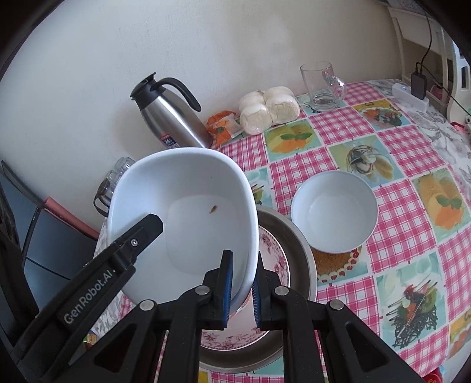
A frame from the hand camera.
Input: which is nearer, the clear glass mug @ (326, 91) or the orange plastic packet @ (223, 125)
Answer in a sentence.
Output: The clear glass mug is the nearer one.
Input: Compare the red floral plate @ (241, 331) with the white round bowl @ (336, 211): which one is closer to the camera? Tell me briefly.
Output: Should be the red floral plate.
